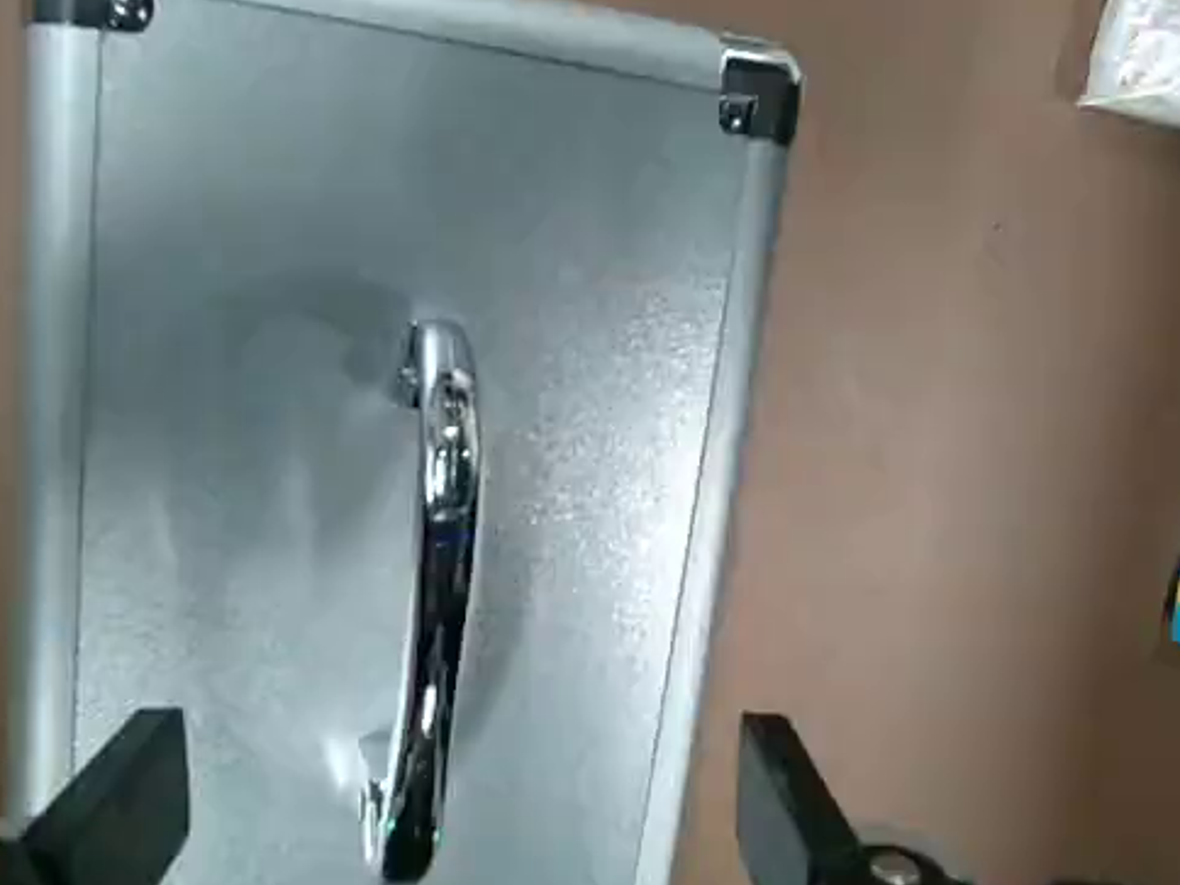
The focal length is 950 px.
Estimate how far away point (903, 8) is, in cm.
37.8
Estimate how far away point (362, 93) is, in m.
0.18
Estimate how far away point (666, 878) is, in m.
0.24
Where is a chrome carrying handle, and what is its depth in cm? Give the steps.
Location: (403, 803)
Endpoints: (399, 884), (450, 324)
Span in the image = √((450 − 399)² + (884 − 324)²) = 562 px
Physical span ≈ 10.2 cm
Distance from the camera = focal length × physical span / span in the image = 950 × 10.2 / 562 = 17.2 cm
